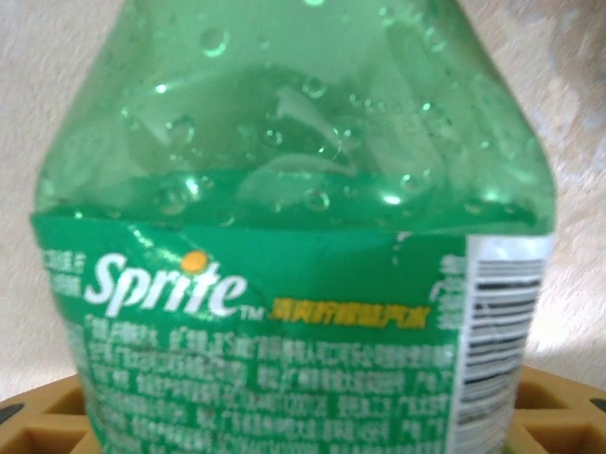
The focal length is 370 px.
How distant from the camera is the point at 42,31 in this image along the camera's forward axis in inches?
3.07

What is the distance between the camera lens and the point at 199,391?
4.4 cm

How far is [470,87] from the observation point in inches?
3.24

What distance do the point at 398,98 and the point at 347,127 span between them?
0.013 meters

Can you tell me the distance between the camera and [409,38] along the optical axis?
79mm

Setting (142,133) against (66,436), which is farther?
(142,133)

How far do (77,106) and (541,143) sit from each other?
107mm

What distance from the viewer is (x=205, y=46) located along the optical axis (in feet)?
0.259

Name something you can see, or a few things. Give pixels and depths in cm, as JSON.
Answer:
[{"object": "green Sprite bottle", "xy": [294, 236], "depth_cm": 4.2}]

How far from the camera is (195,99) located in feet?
0.267

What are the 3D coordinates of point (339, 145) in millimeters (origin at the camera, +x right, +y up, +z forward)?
(9, 18, 82)

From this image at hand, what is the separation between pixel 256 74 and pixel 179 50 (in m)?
0.017

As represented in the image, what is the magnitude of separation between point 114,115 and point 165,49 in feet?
0.061

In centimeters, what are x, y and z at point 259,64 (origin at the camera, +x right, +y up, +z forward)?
(-0.8, 3.5, 7.9)

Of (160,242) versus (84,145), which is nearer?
(160,242)

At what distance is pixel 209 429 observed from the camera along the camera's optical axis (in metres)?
0.044

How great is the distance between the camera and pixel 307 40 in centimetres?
7.8
